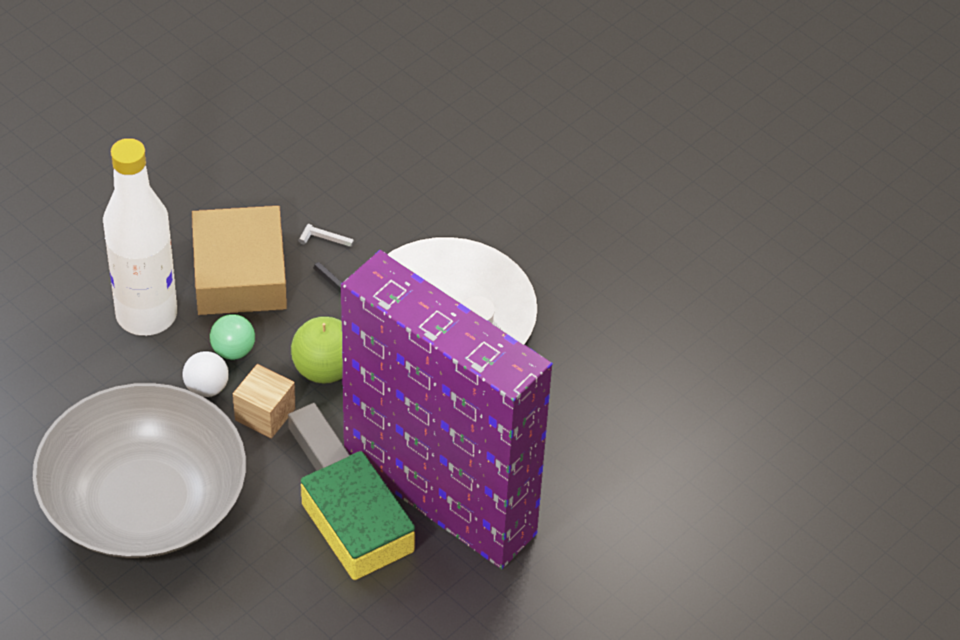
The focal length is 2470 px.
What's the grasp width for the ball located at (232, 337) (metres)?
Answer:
Approx. 0.04 m
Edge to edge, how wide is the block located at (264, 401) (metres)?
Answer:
Approx. 0.05 m
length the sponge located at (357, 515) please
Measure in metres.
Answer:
Approx. 0.11 m
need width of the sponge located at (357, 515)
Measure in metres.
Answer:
Approx. 0.07 m
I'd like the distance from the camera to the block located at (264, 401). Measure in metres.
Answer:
Approx. 2.30 m
